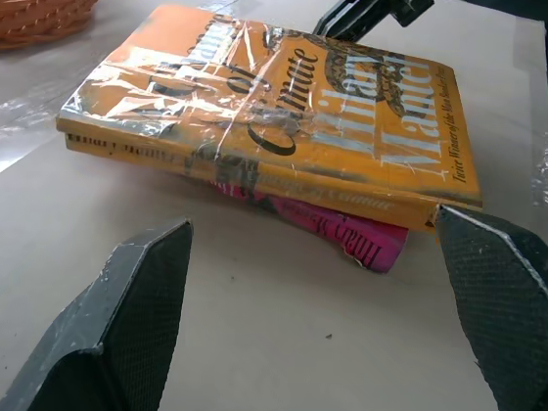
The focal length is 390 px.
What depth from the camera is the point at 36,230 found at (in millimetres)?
199

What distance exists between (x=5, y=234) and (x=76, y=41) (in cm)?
21.1

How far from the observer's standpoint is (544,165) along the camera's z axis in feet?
1.003

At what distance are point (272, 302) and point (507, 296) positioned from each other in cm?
13.0

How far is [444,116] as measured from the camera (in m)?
0.246

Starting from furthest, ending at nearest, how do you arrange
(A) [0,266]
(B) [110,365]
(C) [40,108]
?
(C) [40,108] > (A) [0,266] > (B) [110,365]

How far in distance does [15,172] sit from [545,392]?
0.841 feet

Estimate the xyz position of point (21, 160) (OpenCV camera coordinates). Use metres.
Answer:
(-0.150, -0.026, 0.229)

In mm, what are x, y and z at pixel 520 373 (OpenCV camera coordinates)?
(44, 30, 67)

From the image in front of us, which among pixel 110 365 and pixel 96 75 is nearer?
pixel 110 365

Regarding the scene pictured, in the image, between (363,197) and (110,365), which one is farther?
(363,197)

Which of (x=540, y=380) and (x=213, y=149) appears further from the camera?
(x=213, y=149)

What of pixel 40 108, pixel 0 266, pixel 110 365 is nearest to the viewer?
pixel 110 365

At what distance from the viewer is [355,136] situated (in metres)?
0.218

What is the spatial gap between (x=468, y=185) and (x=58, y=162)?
233mm

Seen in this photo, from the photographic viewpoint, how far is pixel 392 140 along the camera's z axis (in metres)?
0.220

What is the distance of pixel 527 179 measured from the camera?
0.951 ft

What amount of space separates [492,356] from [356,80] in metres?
0.219

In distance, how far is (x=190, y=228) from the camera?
97 millimetres

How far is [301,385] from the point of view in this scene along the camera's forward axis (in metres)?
0.167

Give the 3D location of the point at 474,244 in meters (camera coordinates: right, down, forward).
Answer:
(0.043, 0.008, 0.083)

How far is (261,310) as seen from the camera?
187 mm

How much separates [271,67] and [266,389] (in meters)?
0.194
